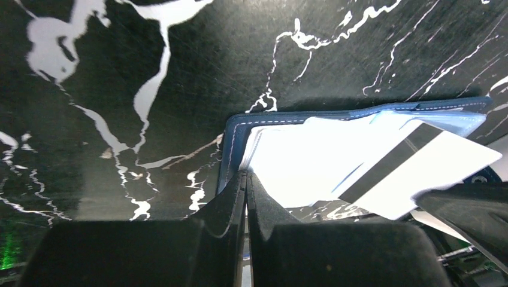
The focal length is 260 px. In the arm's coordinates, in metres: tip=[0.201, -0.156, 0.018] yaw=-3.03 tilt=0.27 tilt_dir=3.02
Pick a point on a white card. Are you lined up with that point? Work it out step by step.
White card: pixel (443, 161)
Spot straight below the gripper: (243, 170)
Error right in the image ≈ 0.114 m
Error up in the image ≈ 0.005 m
Image right, in the arm's axes = (cos(yaw), sin(yaw)) = (cos(-3.03), sin(-3.03)) = (-0.994, -0.111)
Image up, in the arm's axes = (-sin(yaw), cos(yaw)) = (0.111, -0.994)
Move = error right × image right + error up × image up = 0.114 × (-0.994, -0.111) + 0.005 × (0.111, -0.994) = (-0.113, -0.018) m
Goal = tip + move = (0.201, -0.156) + (-0.113, -0.018) = (0.088, -0.174) m
Distance to move = √((-0.113)² + (-0.018)²) = 0.114 m
Lined up (within 0.02 m)? 0.114 ≥ 0.02, so no
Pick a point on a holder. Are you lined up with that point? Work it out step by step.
Holder: pixel (229, 146)
Spot straight below the gripper: (243, 170)
Error right in the image ≈ -0.007 m
Error up in the image ≈ 0.031 m
Image right, in the arm's axes = (cos(yaw), sin(yaw)) = (cos(-3.03), sin(-3.03)) = (-0.994, -0.111)
Image up, in the arm's axes = (-sin(yaw), cos(yaw)) = (0.111, -0.994)
Move = error right × image right + error up × image up = -0.007 × (-0.994, -0.111) + 0.031 × (0.111, -0.994) = (0.010, -0.030) m
Goal = tip + move = (0.201, -0.156) + (0.010, -0.030) = (0.211, -0.186) m
Distance to move = √(0.010² + (-0.030)²) = 0.032 m
Lined up (within 0.02 m)? 0.032 ≥ 0.02, so no
